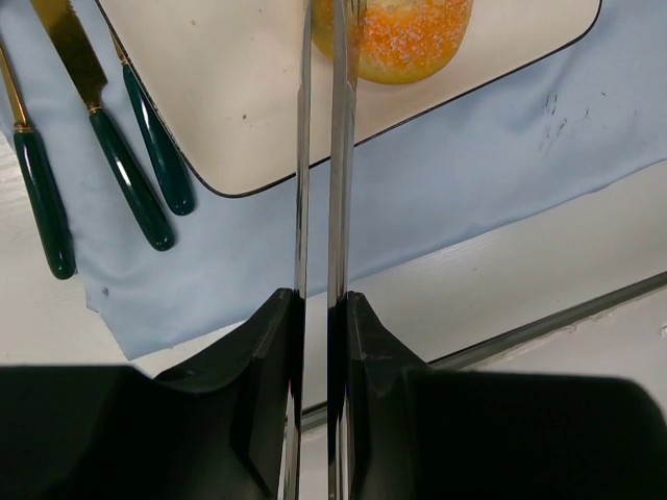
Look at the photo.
depth of the bread seen at [406, 42]
Report lengths in mm. Use a full sentence.
=> In this image, the depth of the bread seen at [406, 42] is roughly 191 mm.
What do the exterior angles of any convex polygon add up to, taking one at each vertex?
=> They always add up to 360 degrees.
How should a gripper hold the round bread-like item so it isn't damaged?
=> Gently, without squeezing hard
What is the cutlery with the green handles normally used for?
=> Eating or serving food
Give me the depth of the point at [289, 308]. Report lengths in mm. Use a full sentence.
=> The image puts the point at [289, 308] at a depth of 132 mm.
Find the distance between the white plate seen at [251, 94] and the camera. Report lengths in mm. Use a full sentence.
=> The white plate seen at [251, 94] is at a depth of 221 mm.
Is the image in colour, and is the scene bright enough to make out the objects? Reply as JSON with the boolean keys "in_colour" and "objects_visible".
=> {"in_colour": true, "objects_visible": true}
